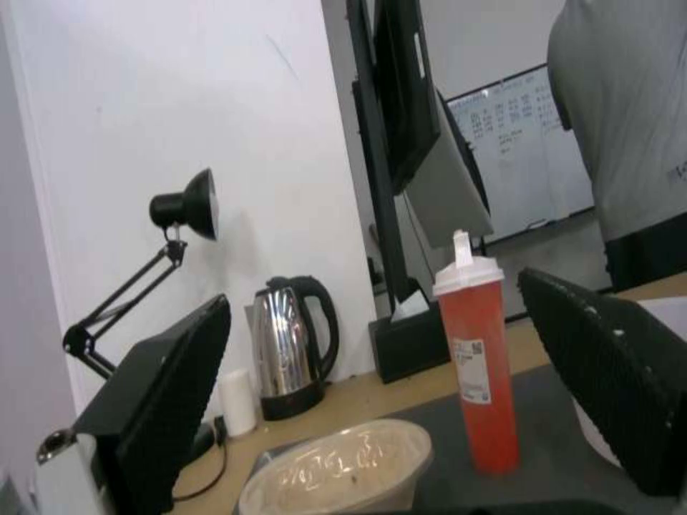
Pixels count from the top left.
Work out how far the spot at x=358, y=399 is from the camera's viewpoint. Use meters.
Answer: ~0.77 m
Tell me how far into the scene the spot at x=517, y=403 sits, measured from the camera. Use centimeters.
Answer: ~56 cm
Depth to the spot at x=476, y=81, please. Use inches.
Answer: ~116 in
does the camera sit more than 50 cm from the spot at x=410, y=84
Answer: Yes
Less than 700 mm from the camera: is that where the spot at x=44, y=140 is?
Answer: No
